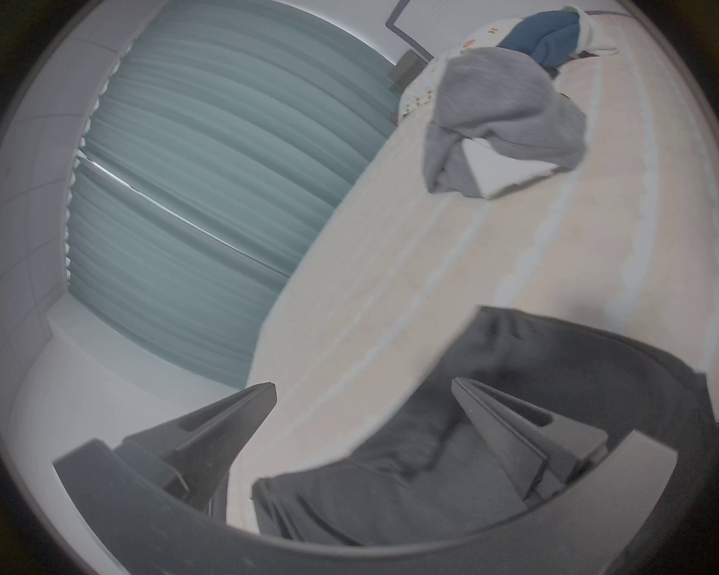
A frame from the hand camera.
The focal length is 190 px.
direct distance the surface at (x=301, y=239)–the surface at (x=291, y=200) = 26.5 cm
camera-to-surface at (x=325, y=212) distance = 122.2 cm
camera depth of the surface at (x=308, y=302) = 54.6 cm
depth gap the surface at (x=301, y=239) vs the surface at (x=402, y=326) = 106.9 cm
